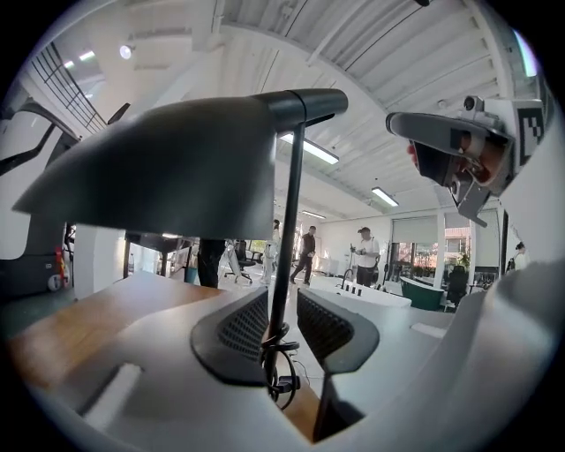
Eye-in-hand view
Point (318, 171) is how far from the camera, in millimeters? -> 3074 mm.
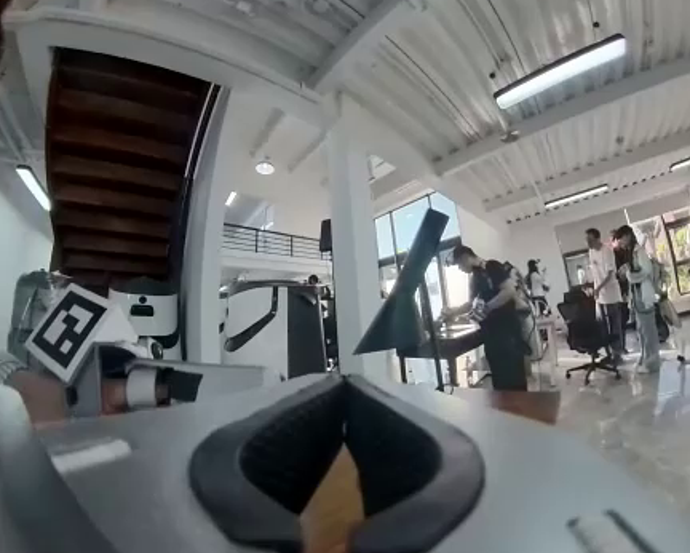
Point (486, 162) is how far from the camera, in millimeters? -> 2855 mm.
